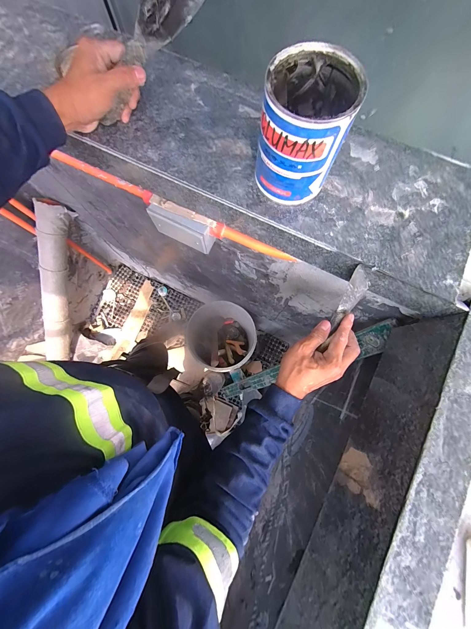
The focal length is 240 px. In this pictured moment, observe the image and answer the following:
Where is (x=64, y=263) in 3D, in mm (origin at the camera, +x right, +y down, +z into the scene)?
(-678, -203, 941)

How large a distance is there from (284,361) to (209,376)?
958 millimetres

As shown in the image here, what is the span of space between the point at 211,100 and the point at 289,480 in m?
0.928

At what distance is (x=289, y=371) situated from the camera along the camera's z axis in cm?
34.7

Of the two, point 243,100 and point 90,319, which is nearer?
point 243,100

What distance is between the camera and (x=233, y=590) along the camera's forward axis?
71.0cm

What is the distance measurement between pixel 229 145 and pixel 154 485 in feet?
1.446

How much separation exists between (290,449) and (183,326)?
866mm

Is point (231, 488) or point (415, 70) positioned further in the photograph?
point (415, 70)

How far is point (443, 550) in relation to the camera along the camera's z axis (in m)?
0.256

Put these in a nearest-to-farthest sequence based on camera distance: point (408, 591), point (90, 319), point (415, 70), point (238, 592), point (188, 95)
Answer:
point (408, 591)
point (188, 95)
point (415, 70)
point (238, 592)
point (90, 319)

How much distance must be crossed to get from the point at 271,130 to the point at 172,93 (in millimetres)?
245

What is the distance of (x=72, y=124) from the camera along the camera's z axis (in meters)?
0.334

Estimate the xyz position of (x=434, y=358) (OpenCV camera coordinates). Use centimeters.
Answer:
(27.4, 6.0, 32.8)

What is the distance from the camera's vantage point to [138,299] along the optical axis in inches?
56.20

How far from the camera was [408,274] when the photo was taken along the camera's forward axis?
1.047 feet

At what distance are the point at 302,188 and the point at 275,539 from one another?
2.717 ft

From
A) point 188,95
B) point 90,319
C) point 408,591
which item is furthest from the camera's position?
point 90,319

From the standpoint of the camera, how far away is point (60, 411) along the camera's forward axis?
224 mm

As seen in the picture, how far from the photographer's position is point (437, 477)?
273 millimetres

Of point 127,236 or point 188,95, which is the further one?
point 127,236

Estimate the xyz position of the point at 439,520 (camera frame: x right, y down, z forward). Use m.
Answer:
(0.226, 0.228, 0.263)

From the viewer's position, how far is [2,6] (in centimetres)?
41.0
